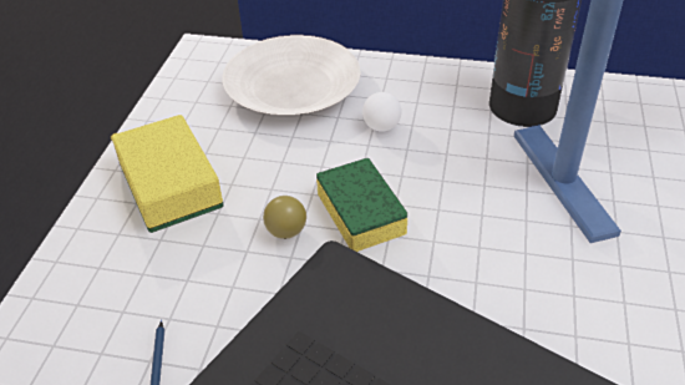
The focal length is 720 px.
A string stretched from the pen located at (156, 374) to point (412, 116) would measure 39 centimetres.
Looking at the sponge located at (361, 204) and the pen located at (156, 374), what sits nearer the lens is the pen.
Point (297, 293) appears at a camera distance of 61 centimetres.
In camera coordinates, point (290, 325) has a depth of 58 centimetres.
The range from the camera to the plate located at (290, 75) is 85 centimetres.
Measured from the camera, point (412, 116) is 79 centimetres away.
